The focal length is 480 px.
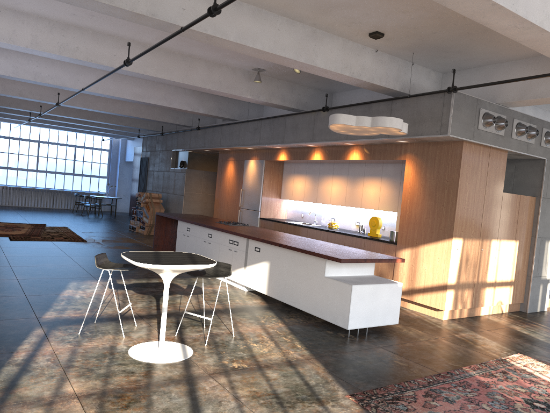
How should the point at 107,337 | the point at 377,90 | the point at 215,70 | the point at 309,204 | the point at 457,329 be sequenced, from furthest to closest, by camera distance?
the point at 309,204 > the point at 215,70 > the point at 377,90 > the point at 457,329 > the point at 107,337

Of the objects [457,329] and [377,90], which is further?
[377,90]

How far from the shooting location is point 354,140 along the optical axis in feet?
27.1

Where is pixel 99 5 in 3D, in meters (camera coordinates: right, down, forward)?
(-2.07, -2.23, 5.02)

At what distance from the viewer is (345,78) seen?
23.2 feet

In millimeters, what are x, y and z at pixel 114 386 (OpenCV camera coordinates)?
(-1457, 1372, 3842)

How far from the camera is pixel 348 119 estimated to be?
619cm

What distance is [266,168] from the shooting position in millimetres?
11575

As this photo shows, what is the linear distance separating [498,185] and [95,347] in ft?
20.6

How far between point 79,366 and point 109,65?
532 centimetres

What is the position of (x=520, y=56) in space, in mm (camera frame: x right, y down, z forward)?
(3248, -2306, 6857)

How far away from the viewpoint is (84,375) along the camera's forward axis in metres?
4.00

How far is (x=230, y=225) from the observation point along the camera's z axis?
934 cm

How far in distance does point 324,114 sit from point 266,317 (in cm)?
428

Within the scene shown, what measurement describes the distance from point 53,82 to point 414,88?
7.31 metres

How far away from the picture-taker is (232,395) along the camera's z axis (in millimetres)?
3895

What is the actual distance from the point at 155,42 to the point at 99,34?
0.87 m

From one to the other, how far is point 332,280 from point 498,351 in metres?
2.21

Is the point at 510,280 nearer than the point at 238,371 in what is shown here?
No

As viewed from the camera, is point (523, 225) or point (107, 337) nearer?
point (107, 337)

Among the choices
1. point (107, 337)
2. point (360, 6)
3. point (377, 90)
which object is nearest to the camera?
point (107, 337)

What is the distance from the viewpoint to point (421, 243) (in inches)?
298

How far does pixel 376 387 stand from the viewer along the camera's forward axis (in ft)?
14.3
